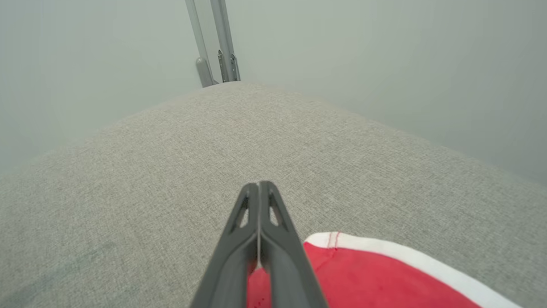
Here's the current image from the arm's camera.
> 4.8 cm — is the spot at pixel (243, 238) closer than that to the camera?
No.
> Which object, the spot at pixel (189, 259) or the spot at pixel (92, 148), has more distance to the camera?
The spot at pixel (92, 148).
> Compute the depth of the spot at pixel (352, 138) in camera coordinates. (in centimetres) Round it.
Approx. 29 cm.
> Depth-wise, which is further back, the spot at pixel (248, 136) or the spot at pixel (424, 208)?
The spot at pixel (248, 136).
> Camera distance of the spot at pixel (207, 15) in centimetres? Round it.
Approx. 98 cm.
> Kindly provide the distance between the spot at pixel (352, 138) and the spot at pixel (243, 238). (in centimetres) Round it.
Approx. 23 cm.
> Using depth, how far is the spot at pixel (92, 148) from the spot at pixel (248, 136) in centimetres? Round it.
Approx. 20 cm.
